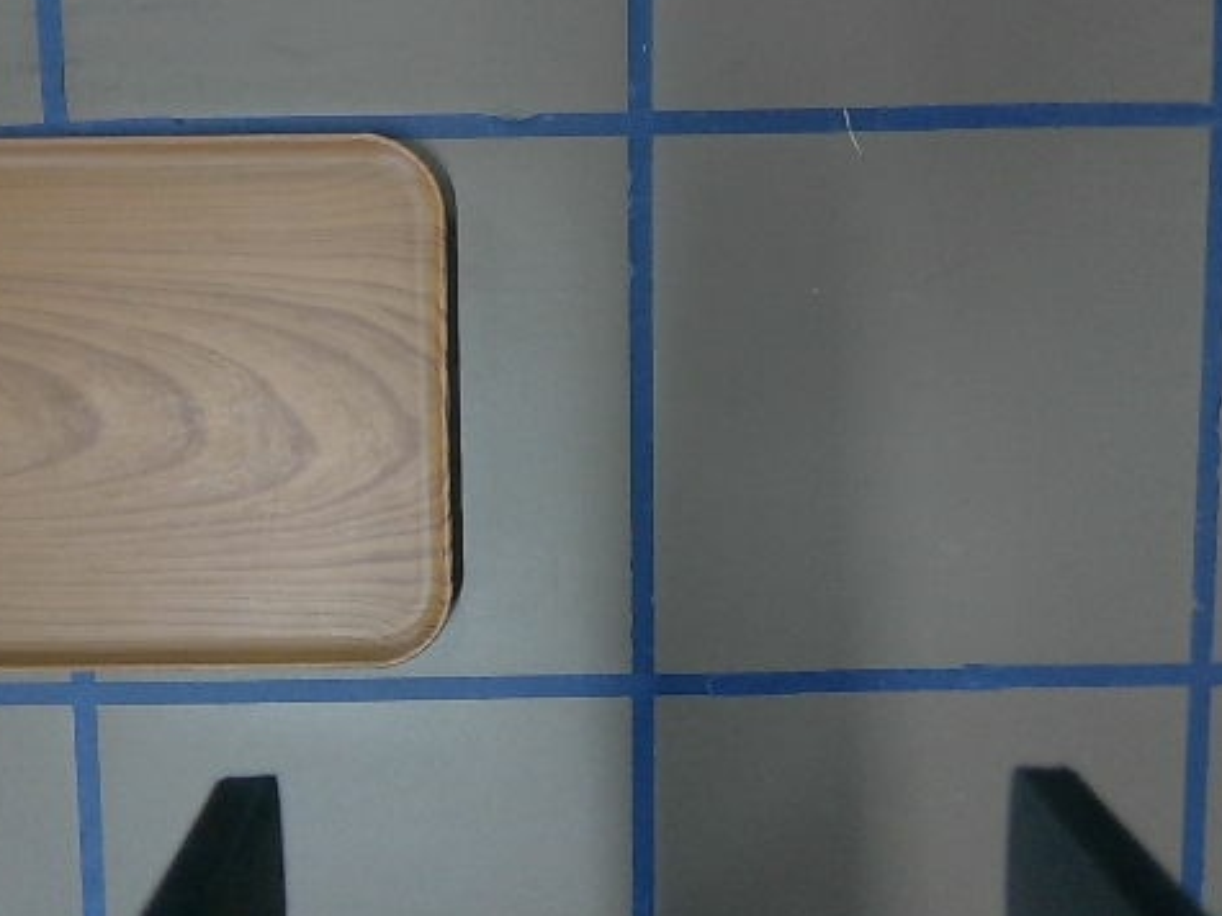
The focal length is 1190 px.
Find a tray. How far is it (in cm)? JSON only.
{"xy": [70, 402], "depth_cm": 50.6}
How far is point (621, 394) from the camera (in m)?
0.507
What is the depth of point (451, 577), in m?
0.509
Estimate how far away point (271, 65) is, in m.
0.494
